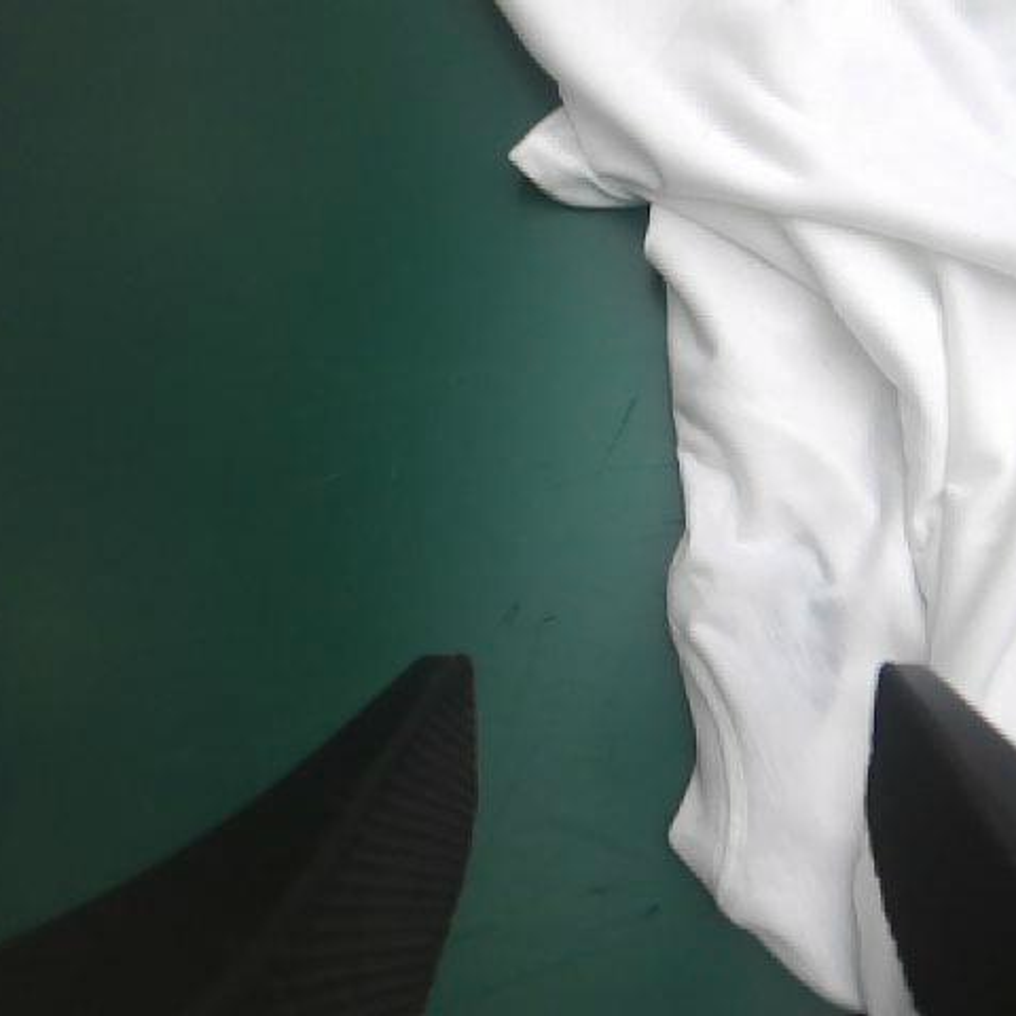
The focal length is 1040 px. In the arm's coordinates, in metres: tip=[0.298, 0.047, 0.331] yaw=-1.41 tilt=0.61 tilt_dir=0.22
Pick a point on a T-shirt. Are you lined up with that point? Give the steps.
T-shirt: pixel (938, 278)
Spot straight below the gripper: (688, 726)
Gap right in the picture ≈ 0.086 m
Gap up in the picture ≈ 0.154 m
Picture right, in the arm's axes = (cos(yaw), sin(yaw)) = (cos(-1.41), sin(-1.41)) = (0.160, -0.987)
Picture up, in the arm's axes = (-sin(yaw), cos(yaw)) = (0.987, 0.160)
Move = gap right × picture right + gap up × picture up = 0.086 × (0.160, -0.987) + 0.154 × (0.987, 0.160) = (0.166, -0.060) m
Goal = tip + move = (0.298, 0.047) + (0.166, -0.060) = (0.464, -0.013) m
Length of the move = √(0.166² + (-0.060)²) = 0.177 m
Lined up (within 0.02 m)? 0.177 ≥ 0.02, so no
